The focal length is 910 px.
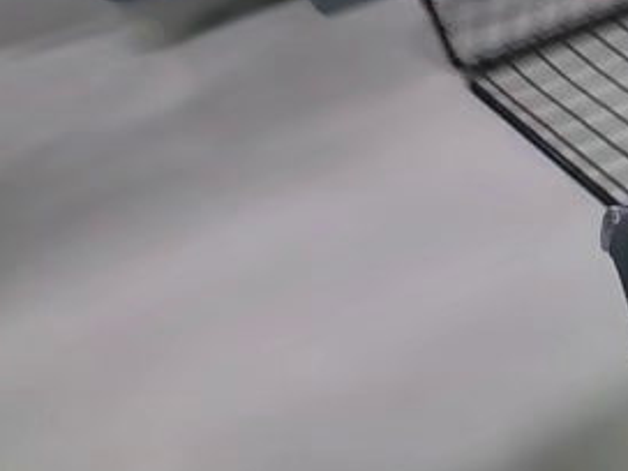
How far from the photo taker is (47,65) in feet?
1.296

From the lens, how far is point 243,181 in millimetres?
318

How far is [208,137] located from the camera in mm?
339

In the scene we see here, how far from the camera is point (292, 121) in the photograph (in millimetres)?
340

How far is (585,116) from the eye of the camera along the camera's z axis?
0.325 metres

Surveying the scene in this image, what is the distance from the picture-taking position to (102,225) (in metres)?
0.310

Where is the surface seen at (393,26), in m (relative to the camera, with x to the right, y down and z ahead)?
(0.033, -0.087, 0.379)

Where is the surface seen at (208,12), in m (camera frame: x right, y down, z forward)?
(-0.048, -0.101, 0.405)

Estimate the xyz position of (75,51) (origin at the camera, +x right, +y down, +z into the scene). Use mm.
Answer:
(-108, -83, 400)

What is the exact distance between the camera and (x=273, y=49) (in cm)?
37.8

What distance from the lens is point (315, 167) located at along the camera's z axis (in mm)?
319

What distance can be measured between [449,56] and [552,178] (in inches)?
3.14

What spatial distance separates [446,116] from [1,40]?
0.220 meters

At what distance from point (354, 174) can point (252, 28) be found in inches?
4.35

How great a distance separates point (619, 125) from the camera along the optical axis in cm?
32.0
